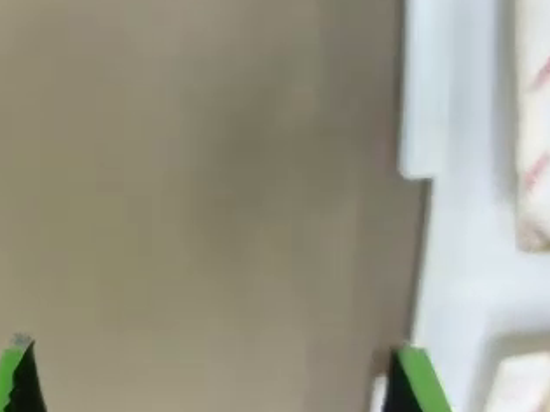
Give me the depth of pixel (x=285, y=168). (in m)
0.284 m
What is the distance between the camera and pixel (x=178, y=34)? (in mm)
265 mm
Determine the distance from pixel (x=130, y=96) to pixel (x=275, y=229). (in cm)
9.0 cm
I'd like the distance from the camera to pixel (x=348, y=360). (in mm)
316 mm
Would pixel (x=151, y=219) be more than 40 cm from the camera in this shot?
No
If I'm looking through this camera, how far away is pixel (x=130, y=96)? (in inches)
10.8 in
